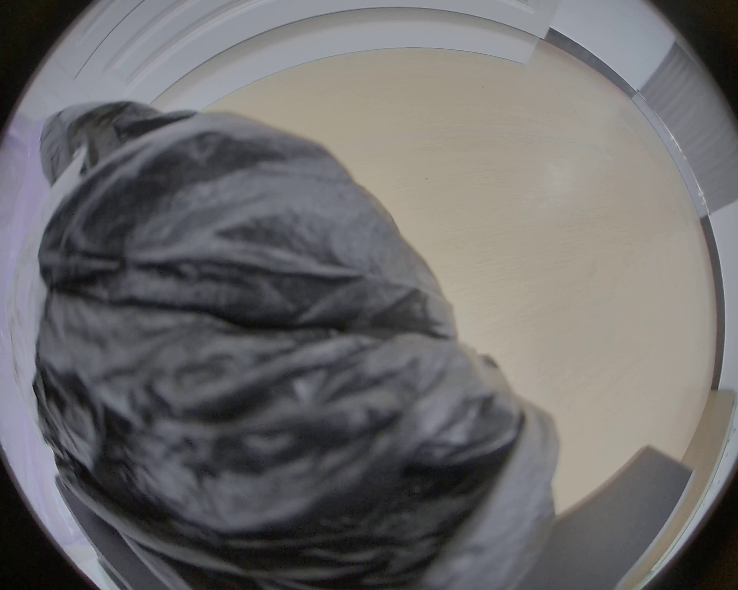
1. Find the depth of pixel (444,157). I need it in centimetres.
15.5 cm
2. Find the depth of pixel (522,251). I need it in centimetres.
14.0 cm
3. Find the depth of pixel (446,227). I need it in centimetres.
14.6 cm
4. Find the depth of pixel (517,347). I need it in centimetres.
13.1 cm
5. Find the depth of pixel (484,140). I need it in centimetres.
15.6 cm
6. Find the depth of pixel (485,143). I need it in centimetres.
15.6 cm
